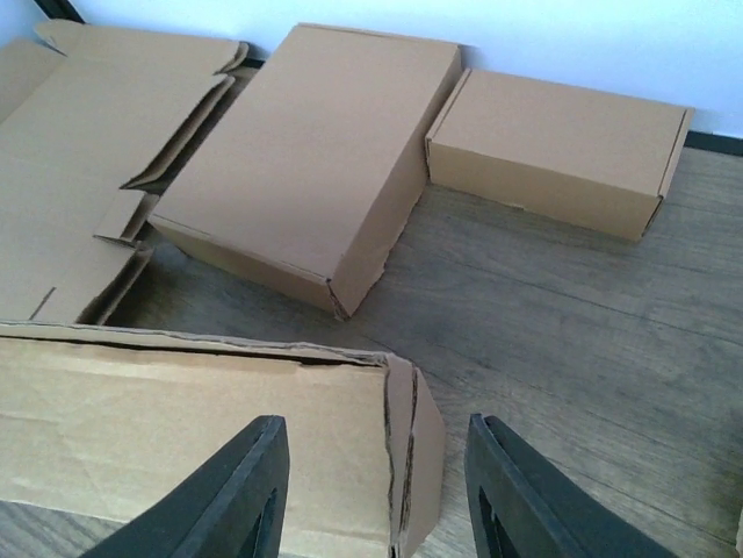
Express, in the camera's frame, the shift needed to bring the box seen at (x=584, y=157) to the location of the cardboard seen at (x=137, y=407): left/right, up/down, forward/back.
left 24.8 centimetres / down 13.9 centimetres / back 17.2 centimetres
Is the box seen at (x=584, y=157) less than 5 centimetres wide from edge to edge? (Y/N)
N
